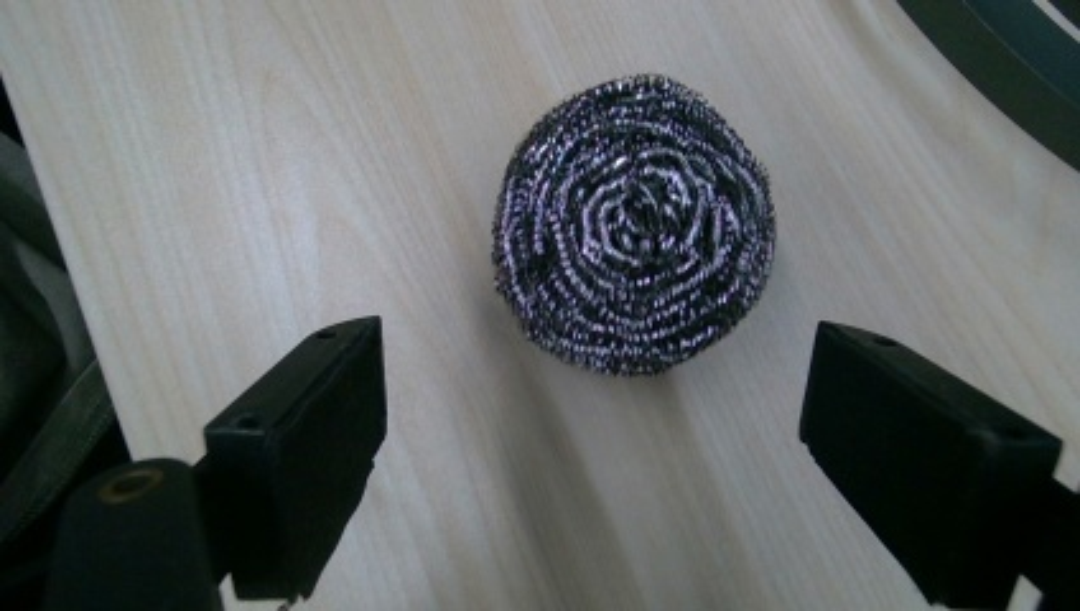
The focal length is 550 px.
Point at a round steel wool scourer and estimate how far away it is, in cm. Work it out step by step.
Position in the image: (635, 227)
Edges: (551, 110), (708, 345)
Size in pixels = sqrt((708 - 551)^2 + (345 - 110)^2) = 283 px
Actual size: about 5.8 cm
Distance = focal length * actual size / size in pixels = 550 * 5.8 / 283 = 11.3 cm
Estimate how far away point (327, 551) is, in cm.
7.7
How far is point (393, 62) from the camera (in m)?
0.151
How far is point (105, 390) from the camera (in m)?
0.238
